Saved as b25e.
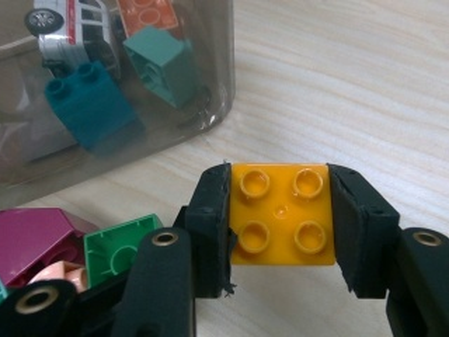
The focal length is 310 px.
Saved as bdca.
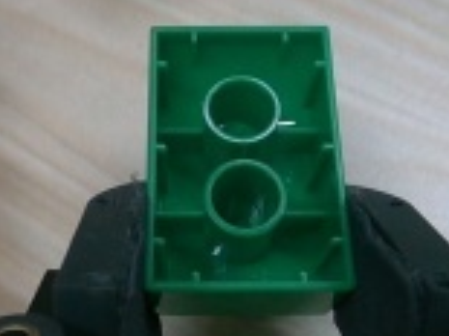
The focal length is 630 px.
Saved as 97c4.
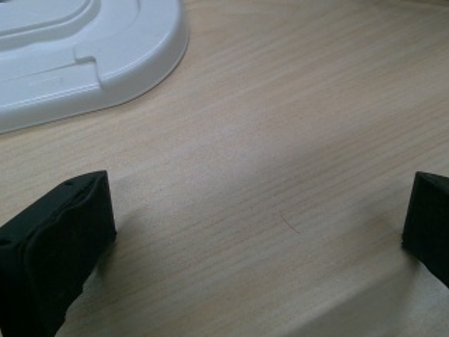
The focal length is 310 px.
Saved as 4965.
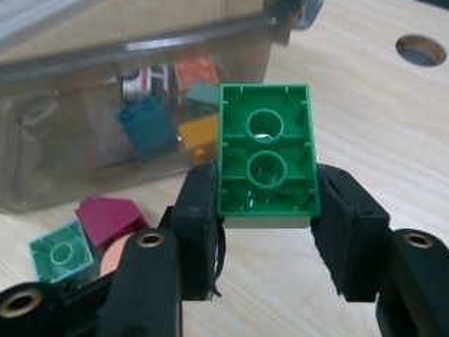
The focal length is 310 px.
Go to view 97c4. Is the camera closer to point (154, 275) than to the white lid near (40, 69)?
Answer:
Yep
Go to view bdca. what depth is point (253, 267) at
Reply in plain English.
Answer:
Depth: 9.3 cm.
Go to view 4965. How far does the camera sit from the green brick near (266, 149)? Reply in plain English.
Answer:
It's roughly 9.8 cm from the lens.
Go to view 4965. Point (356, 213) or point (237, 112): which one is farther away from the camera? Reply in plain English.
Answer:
Point (237, 112), by depth.
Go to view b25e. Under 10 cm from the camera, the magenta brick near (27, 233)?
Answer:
Nope
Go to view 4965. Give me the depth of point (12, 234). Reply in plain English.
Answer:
22.4 cm from the camera.
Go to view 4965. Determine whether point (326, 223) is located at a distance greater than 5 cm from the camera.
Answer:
Yep
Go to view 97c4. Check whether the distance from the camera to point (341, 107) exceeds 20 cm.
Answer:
Nope
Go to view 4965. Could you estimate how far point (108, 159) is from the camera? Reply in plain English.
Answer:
Looks like 19.7 cm.
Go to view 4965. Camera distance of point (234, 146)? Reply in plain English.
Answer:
It's 9.9 cm away.
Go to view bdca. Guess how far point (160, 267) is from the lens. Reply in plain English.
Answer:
Roughly 8.8 cm from the viewpoint.
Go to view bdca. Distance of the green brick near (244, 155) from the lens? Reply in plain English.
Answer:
9.6 cm or so.
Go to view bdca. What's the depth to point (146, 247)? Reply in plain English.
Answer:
8.6 cm from the camera.
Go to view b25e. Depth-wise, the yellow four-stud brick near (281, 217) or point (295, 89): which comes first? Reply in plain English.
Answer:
Looks like the yellow four-stud brick near (281, 217).
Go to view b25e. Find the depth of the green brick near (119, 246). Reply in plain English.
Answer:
About 13.7 cm.
